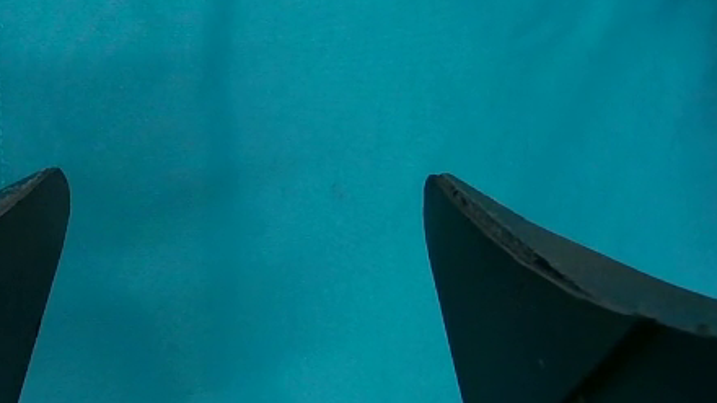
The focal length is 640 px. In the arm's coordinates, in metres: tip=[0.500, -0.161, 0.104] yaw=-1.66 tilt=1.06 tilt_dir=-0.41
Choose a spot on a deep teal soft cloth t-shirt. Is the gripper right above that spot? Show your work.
Deep teal soft cloth t-shirt: at (233, 8)
Going straight down, the gripper lands at: (140, 177)
Error right in the picture ≈ 0.034 m
Error up in the picture ≈ 0.062 m
Picture right, in the arm's axes = (cos(yaw), sin(yaw)) = (cos(-1.66), sin(-1.66)) = (-0.089, -0.996)
Picture up, in the arm's axes = (-sin(yaw), cos(yaw)) = (0.996, -0.089)
Move = error right × picture right + error up × picture up = 0.034 × (-0.089, -0.996) + 0.062 × (0.996, -0.089) = (0.059, -0.039) m
New position = tip + move = (0.500, -0.161) + (0.059, -0.039) = (0.559, -0.200) m
Length of the move = √(0.059² + (-0.039)²) = 0.071 m
Lined up (within 0.02 m)? 0.071 ≥ 0.02, so no
